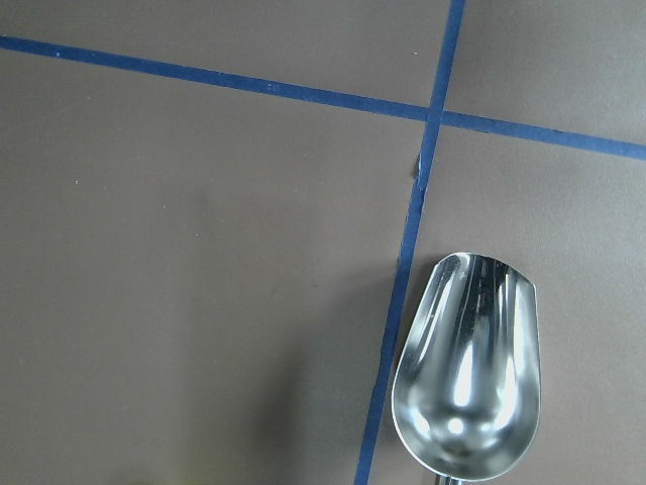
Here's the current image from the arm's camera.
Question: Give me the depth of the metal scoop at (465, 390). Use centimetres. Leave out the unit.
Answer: 32.7

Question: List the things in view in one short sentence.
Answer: There is a metal scoop and a grey surface with blue lines.

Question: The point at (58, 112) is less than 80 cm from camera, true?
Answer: yep

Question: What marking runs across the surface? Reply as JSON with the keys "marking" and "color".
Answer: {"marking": "crossing lines", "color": "blue"}

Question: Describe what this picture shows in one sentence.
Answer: A shiny, empty metal scoop lies on a grey surface marked with crossing blue lines.

